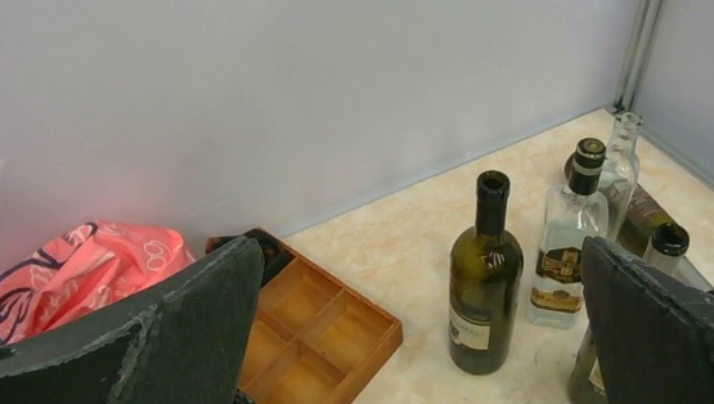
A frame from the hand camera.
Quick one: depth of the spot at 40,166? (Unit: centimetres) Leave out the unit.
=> 64.8
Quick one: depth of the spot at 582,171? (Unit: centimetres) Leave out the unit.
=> 52.6
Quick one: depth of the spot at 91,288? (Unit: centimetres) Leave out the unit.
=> 64.1
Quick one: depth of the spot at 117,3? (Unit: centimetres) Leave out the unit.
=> 57.1
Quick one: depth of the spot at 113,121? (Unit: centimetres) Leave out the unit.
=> 64.8
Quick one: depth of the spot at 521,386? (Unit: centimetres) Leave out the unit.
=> 64.9
